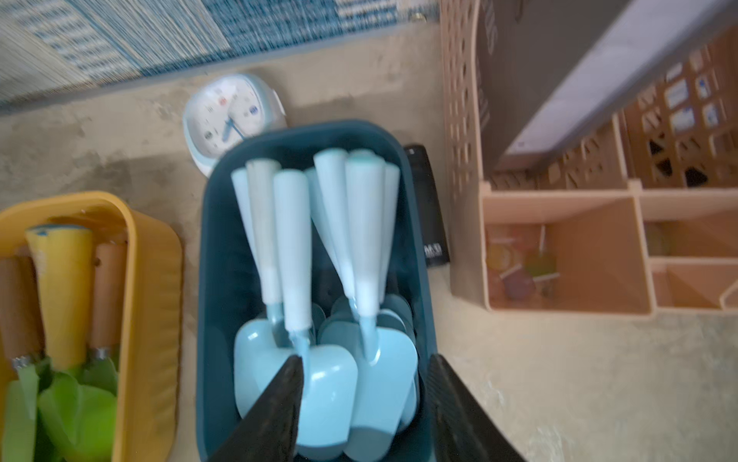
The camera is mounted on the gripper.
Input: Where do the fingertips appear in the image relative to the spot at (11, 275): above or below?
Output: below
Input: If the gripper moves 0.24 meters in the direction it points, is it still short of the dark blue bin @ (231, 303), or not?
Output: nope
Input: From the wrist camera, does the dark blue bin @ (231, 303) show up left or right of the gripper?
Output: left
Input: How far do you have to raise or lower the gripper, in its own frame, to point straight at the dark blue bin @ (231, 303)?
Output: down 0.061 meters
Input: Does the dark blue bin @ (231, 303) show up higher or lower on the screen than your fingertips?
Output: higher
